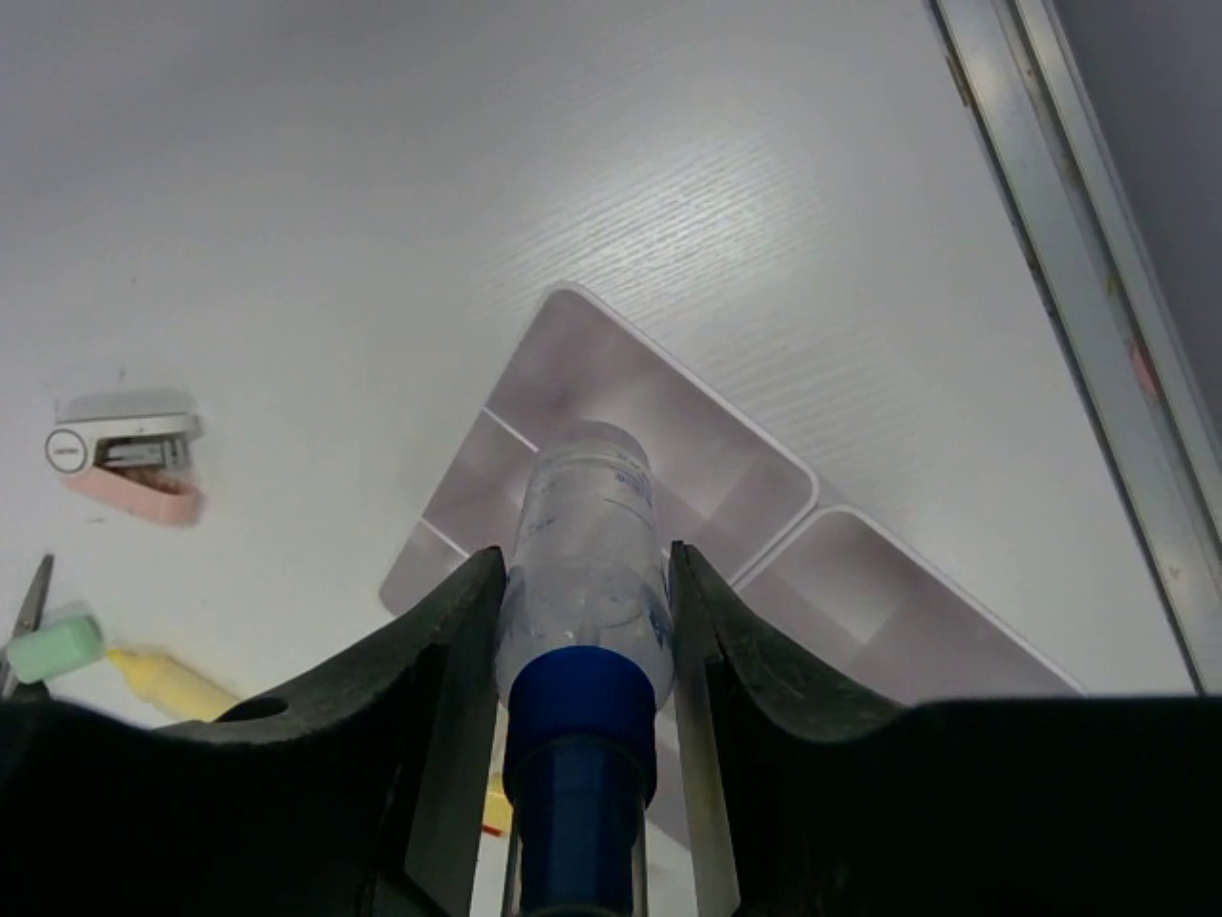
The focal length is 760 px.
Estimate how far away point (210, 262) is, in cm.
35.1
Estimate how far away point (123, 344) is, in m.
0.359
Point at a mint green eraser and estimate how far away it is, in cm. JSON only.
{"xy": [62, 648], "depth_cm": 36.6}
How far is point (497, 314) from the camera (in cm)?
34.4
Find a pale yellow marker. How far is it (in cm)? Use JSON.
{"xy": [180, 692], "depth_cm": 36.9}
